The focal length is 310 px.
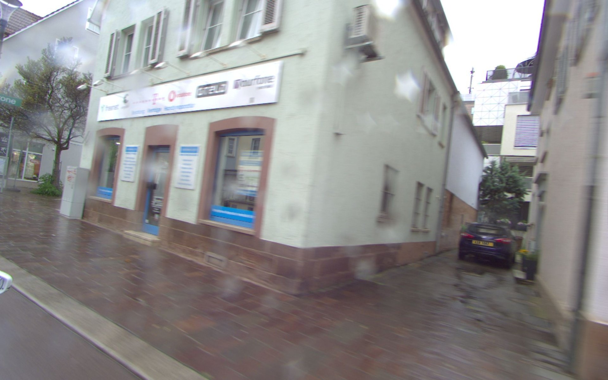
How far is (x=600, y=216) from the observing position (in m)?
3.33

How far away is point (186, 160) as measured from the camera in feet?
21.9

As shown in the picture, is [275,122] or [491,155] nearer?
[275,122]

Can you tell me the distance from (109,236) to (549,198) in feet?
35.8

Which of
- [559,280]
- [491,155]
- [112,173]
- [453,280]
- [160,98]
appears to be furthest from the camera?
[491,155]

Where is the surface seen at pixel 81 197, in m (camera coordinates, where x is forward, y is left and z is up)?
(9.28, 6.63, 0.03)

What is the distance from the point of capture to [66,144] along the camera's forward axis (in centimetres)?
1599

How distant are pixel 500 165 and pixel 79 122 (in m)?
28.4

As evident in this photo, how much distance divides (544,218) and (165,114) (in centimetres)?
1021

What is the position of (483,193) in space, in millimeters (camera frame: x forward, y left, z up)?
(25293, -14437, 439)

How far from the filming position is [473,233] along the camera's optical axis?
38.5 feet

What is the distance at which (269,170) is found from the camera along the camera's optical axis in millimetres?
5299

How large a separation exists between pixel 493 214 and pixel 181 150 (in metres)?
20.3

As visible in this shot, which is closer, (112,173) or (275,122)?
(275,122)

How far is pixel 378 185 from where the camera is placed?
6.89 meters

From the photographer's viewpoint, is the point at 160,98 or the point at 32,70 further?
the point at 32,70

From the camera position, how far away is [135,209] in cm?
763

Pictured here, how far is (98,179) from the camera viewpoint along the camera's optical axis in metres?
9.35

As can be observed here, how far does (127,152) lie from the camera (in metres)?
8.15

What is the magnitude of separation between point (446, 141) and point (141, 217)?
10.7 metres

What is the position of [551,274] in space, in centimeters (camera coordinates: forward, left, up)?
(631, -497, -147)

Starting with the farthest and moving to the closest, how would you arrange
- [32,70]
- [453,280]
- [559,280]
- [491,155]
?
[491,155] > [32,70] > [453,280] > [559,280]

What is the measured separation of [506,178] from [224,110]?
785 inches
